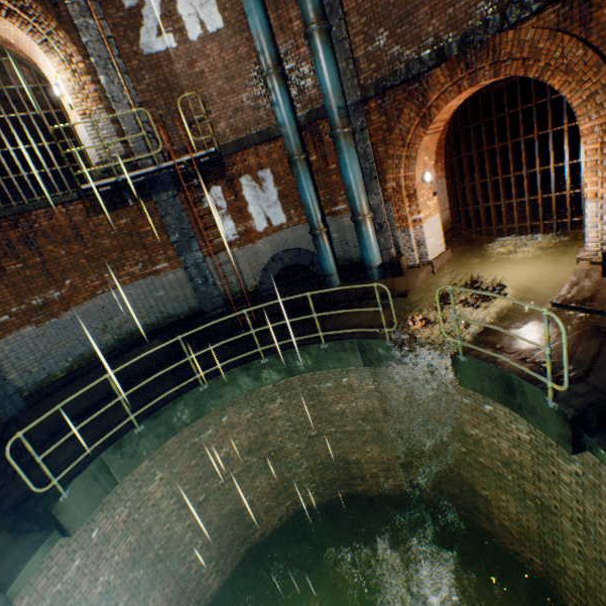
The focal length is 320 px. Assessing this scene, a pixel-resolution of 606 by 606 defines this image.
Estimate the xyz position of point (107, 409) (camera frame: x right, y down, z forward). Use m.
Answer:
(-4.45, 2.43, 7.29)

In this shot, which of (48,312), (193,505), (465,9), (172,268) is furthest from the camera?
(172,268)

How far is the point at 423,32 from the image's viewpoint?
22.0ft

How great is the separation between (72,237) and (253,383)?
19.8 feet

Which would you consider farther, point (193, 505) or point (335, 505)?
point (335, 505)

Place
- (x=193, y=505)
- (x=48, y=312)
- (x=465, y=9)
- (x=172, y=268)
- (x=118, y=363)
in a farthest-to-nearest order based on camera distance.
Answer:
(x=172, y=268)
(x=118, y=363)
(x=48, y=312)
(x=193, y=505)
(x=465, y=9)

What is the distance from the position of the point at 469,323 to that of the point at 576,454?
2690mm

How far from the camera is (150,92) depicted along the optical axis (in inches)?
332

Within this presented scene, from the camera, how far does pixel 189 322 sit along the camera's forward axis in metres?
9.96

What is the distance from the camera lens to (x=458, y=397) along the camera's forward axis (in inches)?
244

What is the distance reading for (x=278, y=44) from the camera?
317 inches

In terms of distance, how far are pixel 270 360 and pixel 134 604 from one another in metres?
5.24

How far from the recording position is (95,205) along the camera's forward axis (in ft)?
27.8

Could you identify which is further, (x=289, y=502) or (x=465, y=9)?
(x=289, y=502)

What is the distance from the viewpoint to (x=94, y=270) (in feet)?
28.2

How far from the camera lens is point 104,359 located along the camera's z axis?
8.79m

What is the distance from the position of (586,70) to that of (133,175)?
29.5 feet

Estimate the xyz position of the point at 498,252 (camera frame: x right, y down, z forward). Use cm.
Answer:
(570, -147, 946)

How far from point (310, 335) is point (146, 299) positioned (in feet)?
17.5

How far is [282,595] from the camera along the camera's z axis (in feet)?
31.0

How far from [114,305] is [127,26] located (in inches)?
277

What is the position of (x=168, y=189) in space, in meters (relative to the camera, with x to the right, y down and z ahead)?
(-3.72, -3.16, 8.92)

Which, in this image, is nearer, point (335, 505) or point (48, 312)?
point (48, 312)
